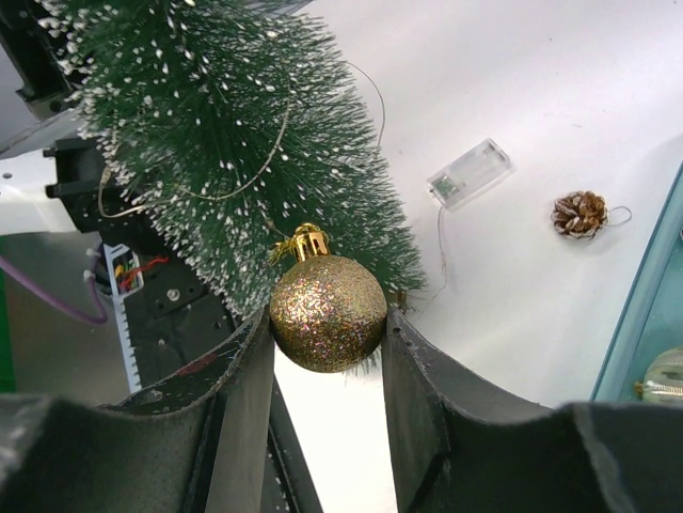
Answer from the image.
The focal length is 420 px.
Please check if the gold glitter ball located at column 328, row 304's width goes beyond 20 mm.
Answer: yes
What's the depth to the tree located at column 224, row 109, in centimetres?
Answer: Roughly 14.0 cm.
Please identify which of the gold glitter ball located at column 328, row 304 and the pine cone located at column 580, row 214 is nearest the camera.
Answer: The gold glitter ball is nearer.
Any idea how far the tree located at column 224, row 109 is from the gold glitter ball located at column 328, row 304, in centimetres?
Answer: About 7.4 cm.
